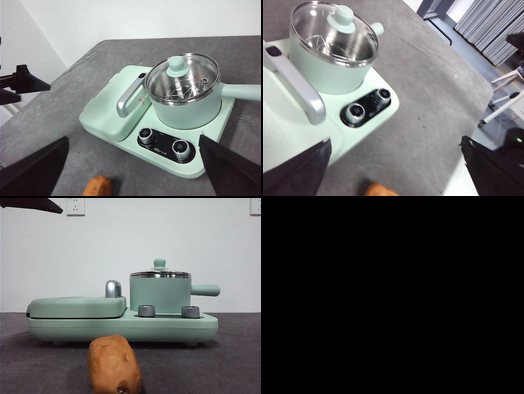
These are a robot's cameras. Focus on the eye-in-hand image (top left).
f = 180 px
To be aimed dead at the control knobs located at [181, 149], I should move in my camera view down.
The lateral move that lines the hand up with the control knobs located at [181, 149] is 3.6 inches to the right.
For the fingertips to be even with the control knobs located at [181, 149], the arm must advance 7.6 inches.
